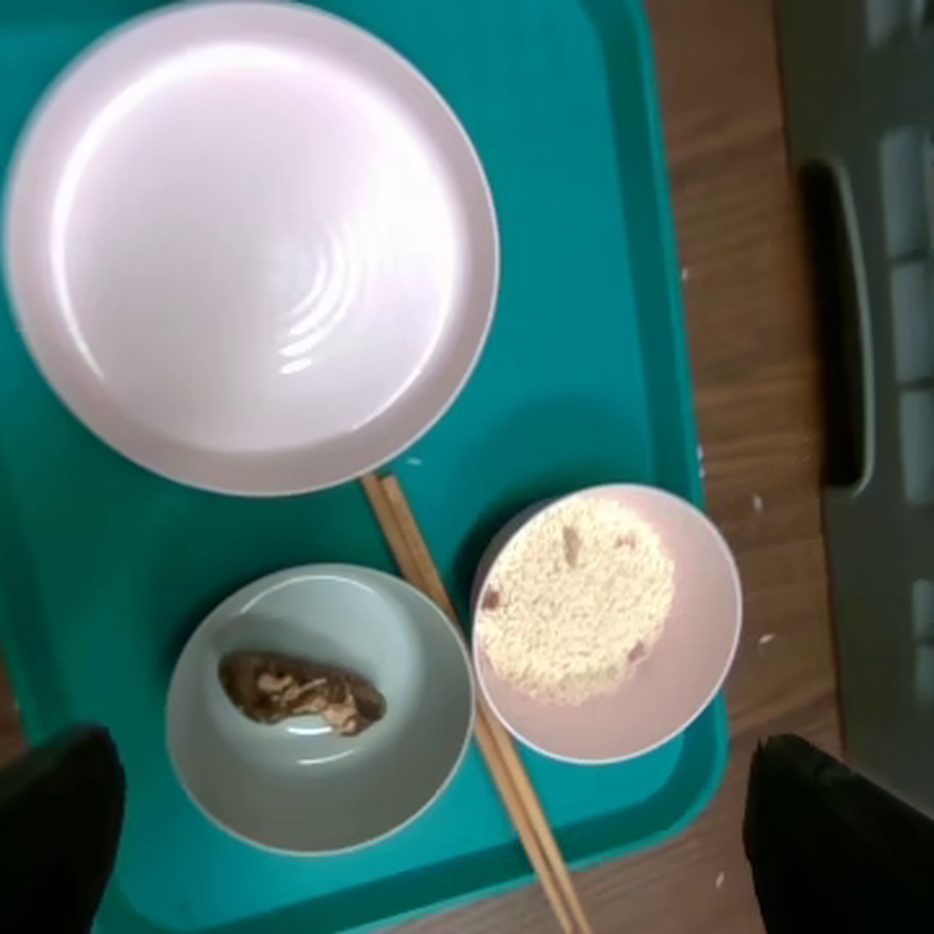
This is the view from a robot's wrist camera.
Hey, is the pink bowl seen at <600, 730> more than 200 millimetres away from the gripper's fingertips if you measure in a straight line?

yes

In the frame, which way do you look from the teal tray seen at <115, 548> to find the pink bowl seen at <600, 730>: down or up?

down

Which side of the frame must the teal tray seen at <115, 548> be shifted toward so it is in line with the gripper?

right

